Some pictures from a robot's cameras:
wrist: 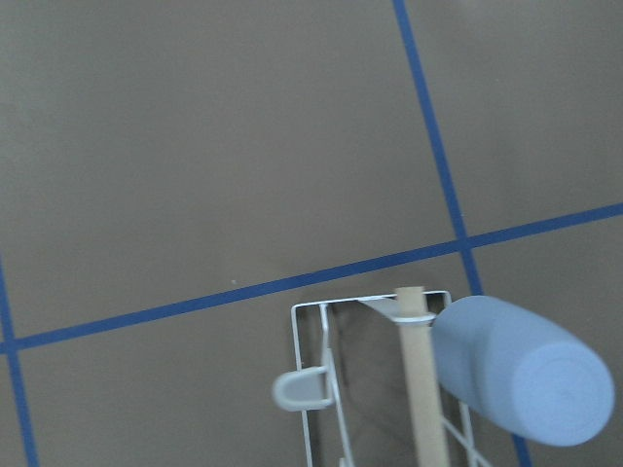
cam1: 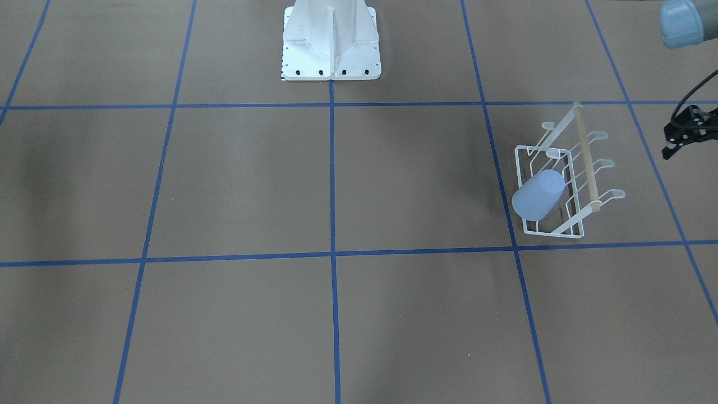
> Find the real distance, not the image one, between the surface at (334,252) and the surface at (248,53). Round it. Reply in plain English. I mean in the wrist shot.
They're about 20 centimetres apart.
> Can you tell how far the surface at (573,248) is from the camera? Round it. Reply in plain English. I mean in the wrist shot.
Around 39 centimetres.
